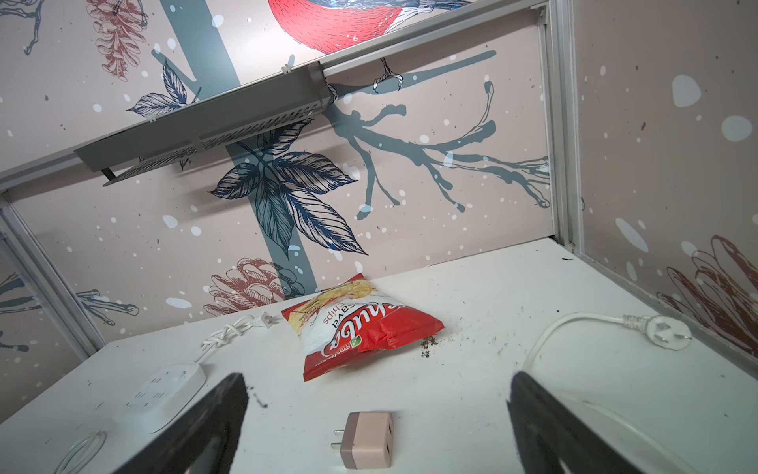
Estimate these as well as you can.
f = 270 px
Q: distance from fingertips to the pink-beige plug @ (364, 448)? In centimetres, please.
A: 21.1 centimetres
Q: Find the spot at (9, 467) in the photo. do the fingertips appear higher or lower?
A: higher
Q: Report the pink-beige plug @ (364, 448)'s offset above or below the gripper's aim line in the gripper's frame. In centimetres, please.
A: down by 19.7 centimetres
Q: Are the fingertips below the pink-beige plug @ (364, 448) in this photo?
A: no
